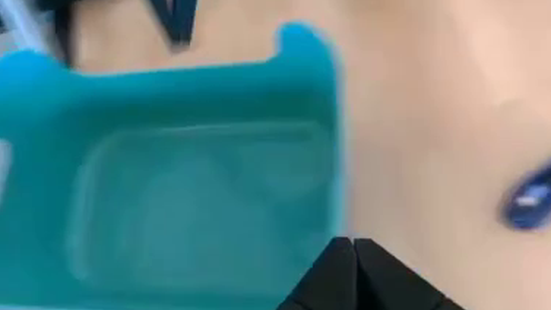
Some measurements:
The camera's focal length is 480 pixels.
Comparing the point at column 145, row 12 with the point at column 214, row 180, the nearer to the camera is the point at column 214, row 180.
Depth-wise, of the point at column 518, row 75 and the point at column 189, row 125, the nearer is the point at column 518, row 75.
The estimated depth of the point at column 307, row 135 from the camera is 403 millimeters.
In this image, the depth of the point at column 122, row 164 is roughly 450 millimeters.
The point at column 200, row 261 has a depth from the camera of 392 millimeters.
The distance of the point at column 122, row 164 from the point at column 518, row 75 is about 353 millimeters.
